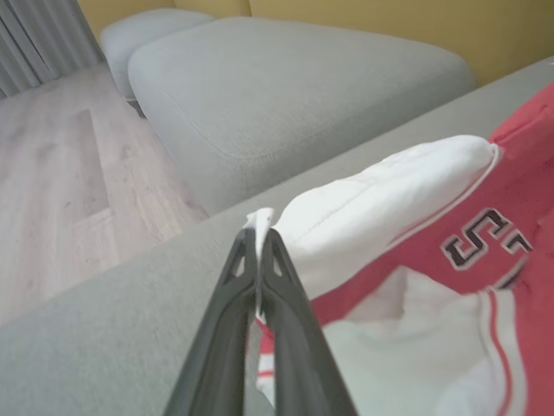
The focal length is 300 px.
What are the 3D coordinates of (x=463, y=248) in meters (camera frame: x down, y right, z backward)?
(0.028, 0.126, -0.207)

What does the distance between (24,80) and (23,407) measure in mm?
3395

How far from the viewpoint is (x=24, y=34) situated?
7.841 feet

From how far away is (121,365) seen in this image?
0.666 feet

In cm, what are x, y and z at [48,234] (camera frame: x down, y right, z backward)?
(8.7, -75.4, -93.1)

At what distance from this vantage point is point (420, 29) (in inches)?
27.65

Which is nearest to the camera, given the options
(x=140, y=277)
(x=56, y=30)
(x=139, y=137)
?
(x=140, y=277)

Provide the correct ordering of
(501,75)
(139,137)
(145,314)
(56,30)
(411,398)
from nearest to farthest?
(411,398)
(145,314)
(501,75)
(139,137)
(56,30)

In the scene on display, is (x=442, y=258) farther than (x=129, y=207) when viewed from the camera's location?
No

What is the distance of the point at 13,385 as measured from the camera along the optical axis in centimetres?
20.9

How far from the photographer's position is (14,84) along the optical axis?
8.217 ft

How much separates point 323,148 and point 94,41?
125.70 inches

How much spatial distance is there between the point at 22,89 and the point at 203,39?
2.683 m

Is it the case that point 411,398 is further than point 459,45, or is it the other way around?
point 459,45

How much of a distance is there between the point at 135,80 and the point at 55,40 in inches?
92.11

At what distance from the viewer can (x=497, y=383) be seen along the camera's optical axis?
6.18 inches

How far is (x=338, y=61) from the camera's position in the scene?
599mm

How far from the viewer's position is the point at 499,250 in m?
0.207

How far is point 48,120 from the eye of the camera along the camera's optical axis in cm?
179.1

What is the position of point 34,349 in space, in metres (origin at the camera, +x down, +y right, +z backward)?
(0.120, -0.205, -0.232)

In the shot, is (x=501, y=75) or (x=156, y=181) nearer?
(x=501, y=75)

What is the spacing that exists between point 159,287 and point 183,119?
1.490ft

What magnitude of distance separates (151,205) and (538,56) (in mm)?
1030
